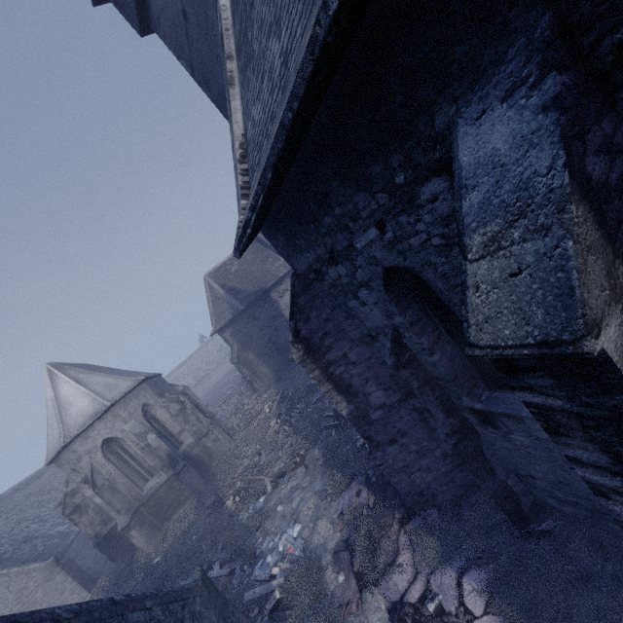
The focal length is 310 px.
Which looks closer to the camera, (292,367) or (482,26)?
(482,26)

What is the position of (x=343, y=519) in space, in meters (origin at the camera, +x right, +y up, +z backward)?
(0.90, -5.91, -8.86)

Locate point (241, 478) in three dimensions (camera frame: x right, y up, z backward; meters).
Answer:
(-3.53, -8.47, -15.80)

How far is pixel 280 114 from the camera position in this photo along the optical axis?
277 centimetres

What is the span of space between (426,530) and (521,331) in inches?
264

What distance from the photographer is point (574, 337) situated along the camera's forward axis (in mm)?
1393

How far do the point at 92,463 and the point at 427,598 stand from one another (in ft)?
60.2

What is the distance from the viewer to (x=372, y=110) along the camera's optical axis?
2695 mm

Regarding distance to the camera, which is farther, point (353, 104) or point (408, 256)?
point (408, 256)

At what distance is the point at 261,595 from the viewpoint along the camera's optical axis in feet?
27.2

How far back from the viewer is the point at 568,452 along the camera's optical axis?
1996 mm

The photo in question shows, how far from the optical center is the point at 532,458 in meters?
4.58

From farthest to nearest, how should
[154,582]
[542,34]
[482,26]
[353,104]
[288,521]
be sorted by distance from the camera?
[154,582]
[288,521]
[353,104]
[482,26]
[542,34]

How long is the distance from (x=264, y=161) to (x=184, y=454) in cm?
2048

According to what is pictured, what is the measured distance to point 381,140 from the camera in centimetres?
283

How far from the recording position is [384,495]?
7984 mm

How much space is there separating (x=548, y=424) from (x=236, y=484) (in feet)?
54.1

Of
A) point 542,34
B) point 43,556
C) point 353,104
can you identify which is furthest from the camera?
point 43,556

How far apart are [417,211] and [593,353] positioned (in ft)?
6.92

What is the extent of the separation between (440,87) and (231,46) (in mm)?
5512

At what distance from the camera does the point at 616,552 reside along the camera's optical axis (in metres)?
4.44

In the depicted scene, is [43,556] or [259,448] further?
[43,556]

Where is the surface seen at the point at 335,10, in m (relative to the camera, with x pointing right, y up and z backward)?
(0.14, 1.72, -1.78)
